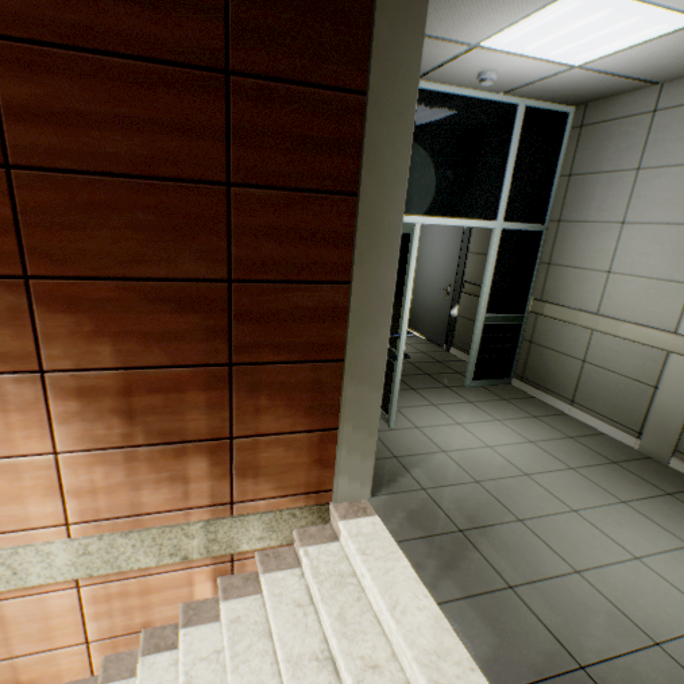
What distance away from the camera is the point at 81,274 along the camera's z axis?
2182 mm

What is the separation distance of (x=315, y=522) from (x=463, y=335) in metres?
4.71

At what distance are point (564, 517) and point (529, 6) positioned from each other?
343 centimetres

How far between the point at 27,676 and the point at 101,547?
1.17 meters

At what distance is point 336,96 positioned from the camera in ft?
7.87

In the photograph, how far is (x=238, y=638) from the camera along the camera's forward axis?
2.51 m

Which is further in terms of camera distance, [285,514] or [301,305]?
[285,514]

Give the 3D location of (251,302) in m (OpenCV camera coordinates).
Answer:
(-0.53, -0.22, 2.53)

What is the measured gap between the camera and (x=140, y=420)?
2.48 metres

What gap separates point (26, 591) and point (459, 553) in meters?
2.77

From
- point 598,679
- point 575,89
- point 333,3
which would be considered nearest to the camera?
point 598,679

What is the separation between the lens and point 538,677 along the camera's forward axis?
1.96 m

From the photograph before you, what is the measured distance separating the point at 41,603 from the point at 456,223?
200 inches

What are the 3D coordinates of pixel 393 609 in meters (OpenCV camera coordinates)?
(0.28, 1.45, 2.25)

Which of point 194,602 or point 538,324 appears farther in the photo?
point 538,324

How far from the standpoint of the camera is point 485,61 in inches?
154

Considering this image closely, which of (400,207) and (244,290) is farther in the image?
(400,207)

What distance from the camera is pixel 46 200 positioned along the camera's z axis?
2054 mm

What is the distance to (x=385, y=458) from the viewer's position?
380 cm

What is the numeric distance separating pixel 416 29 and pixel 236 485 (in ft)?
9.32

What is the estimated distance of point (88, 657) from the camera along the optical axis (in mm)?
2775

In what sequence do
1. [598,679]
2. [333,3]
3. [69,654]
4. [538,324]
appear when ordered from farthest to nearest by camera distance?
[538,324] → [69,654] → [333,3] → [598,679]

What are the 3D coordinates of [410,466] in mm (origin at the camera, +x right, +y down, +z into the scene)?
(589, 1088, 3709)
